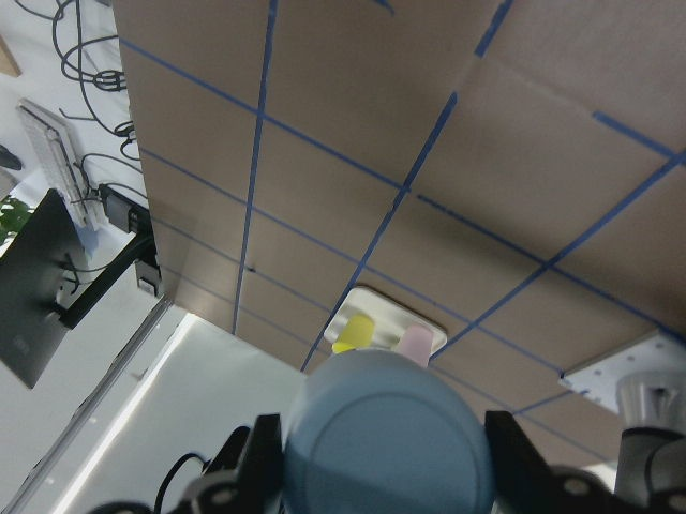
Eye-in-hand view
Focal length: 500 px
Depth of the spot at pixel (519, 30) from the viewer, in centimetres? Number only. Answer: 49.0
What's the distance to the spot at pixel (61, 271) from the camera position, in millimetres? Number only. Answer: 1200
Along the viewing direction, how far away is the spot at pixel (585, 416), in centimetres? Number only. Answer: 102.9
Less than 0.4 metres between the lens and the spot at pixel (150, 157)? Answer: no
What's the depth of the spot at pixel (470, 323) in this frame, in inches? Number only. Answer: 37.0
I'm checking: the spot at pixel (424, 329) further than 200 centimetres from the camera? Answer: no
